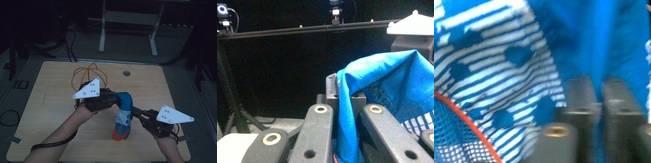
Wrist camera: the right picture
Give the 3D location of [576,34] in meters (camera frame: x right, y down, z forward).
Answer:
(0.016, -0.022, 0.108)

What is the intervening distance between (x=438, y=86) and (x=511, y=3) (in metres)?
0.04

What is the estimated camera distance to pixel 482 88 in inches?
4.24

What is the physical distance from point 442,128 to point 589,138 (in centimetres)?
7.5

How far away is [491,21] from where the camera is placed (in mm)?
94

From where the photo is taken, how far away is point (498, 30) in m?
0.10

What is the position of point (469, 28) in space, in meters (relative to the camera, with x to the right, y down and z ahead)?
(-0.028, -0.020, 0.094)

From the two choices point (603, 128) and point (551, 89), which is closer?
point (603, 128)

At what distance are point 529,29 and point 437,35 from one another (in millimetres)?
36

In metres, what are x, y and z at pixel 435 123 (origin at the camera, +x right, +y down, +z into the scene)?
(-0.050, 0.020, 0.117)

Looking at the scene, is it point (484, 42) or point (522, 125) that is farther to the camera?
point (522, 125)

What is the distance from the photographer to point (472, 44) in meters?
0.10

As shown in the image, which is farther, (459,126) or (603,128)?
(459,126)

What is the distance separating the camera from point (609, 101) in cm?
8.6

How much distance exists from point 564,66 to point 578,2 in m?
0.03

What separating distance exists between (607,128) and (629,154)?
0.038 ft

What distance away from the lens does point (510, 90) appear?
0.367ft

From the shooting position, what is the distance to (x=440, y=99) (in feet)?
0.36

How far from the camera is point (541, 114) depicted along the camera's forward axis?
0.398ft

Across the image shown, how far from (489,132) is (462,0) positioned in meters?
0.06

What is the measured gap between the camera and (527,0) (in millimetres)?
94
